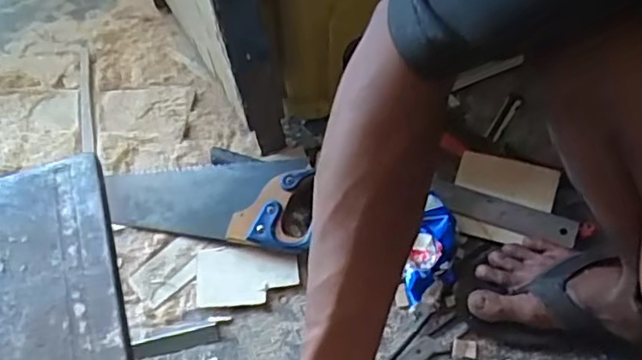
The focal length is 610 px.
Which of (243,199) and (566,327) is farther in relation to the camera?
(243,199)

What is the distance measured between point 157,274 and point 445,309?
337mm

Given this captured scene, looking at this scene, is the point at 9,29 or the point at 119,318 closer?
the point at 119,318

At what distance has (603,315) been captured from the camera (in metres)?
0.609

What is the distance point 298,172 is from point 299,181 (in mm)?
13

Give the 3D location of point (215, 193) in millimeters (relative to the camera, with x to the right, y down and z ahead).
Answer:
(-129, 16, 745)

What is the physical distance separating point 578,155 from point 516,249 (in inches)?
12.53

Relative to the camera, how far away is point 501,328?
25.32 inches

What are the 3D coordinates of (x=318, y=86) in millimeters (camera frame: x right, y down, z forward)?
(-3, -131, 848)

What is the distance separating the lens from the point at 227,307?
27.29 inches

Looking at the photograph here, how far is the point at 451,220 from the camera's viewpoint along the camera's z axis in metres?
0.721

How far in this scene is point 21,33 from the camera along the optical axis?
3.271 ft

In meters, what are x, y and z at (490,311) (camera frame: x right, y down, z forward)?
(0.181, 0.141, 0.649)

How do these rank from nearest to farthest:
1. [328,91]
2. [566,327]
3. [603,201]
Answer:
1. [603,201]
2. [566,327]
3. [328,91]

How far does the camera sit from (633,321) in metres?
0.599

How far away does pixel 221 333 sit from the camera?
677 millimetres

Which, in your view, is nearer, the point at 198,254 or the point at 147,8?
the point at 198,254

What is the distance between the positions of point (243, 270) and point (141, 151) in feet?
0.792

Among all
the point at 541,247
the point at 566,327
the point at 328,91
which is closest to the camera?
the point at 566,327

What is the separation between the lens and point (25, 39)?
0.987 meters

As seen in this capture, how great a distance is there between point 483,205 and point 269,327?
0.962 feet

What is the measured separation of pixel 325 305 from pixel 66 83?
70.5cm

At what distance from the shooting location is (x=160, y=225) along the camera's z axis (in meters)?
0.749
